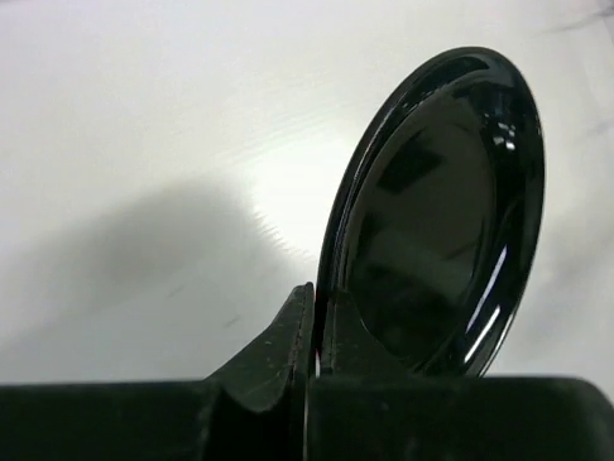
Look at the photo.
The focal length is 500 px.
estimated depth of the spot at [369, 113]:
416 millimeters
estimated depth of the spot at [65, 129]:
326 millimeters
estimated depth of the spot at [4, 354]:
301 millimeters
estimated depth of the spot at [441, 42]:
453 millimeters
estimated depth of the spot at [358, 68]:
415 millimeters
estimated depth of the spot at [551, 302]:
477 millimeters
